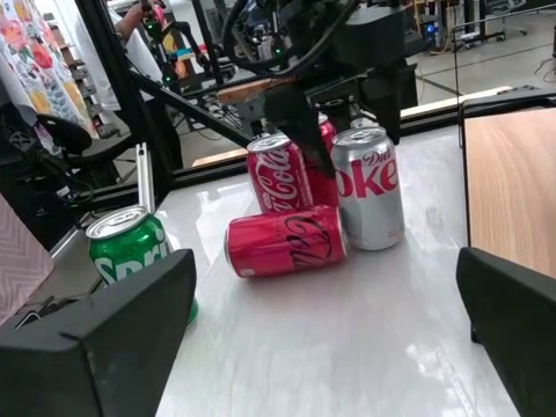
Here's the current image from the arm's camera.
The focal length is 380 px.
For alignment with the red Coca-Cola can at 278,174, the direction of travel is left.
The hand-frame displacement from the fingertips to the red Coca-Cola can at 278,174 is 2.4 cm left, 5.5 cm down and 31.0 cm forward.
